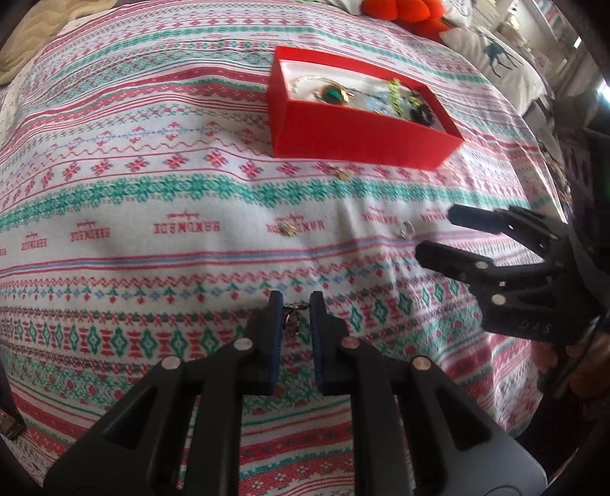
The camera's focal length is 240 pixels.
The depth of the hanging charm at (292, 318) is 5.1in.
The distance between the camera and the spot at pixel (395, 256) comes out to 6.4in.
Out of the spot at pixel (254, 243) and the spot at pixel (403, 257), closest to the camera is the spot at pixel (254, 243).
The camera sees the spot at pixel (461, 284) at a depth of 6.5in.
